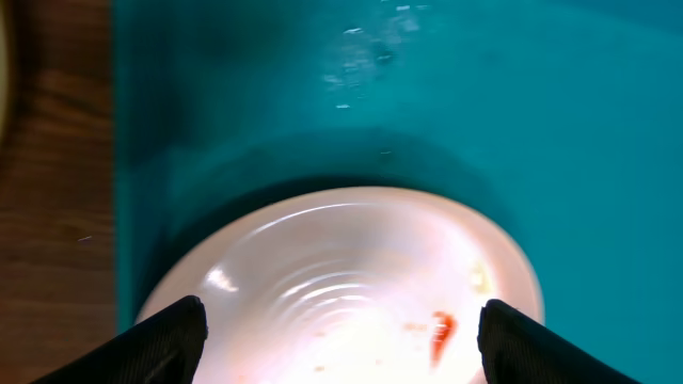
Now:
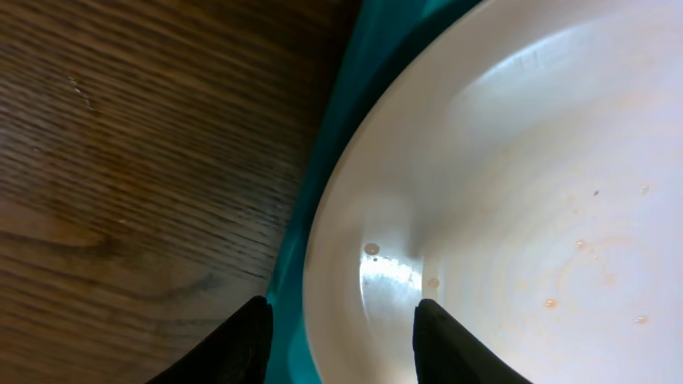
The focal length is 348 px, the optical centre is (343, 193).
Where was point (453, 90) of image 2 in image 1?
[199, 283]
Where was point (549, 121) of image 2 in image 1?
[267, 280]
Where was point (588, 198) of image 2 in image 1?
[312, 311]
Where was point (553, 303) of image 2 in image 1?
[321, 368]
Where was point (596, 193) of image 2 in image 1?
[315, 307]
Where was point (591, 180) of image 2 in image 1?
[309, 302]
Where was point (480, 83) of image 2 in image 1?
[215, 275]
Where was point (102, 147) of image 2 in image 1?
out of view
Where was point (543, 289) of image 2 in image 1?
[311, 363]
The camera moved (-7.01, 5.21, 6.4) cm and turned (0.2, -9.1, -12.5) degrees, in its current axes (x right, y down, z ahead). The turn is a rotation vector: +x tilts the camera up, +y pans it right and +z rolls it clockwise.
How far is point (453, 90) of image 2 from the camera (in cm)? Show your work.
Match in image 1: (199, 283)
Lens distortion: small
With the camera's turn undone = (199, 283) rotated by (-0.2, 9.1, 12.5) degrees = (245, 254)
Disparity in x = 245 - 453 = -208 px
Pixels from centre = 245 - 343 = -98 px
Depth = (focal length · move right - pixels from centre · move ahead) / disparity = (348 · (-7.01) - (-98) · 6.4) / (-208) = (-2439.48 - (-627.2)) / (-208) = -1812.28 / (-208) = 8.7 cm
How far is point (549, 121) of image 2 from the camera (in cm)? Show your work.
Match in image 1: (267, 280)
Lens distortion: small
With the camera's turn undone = (267, 280) rotated by (-0.2, 9.1, 12.5) degrees = (306, 267)
Disparity in x = 306 - 549 = -243 px
Pixels from centre = 306 - 343 = -37 px
Depth = (focal length · move right - pixels from centre · move ahead) / disparity = (348 · (-7.01) - (-37) · 6.4) / (-243) = (-2439.48 - (-236.8)) / (-243) = -2202.68 / (-243) = 9.1 cm
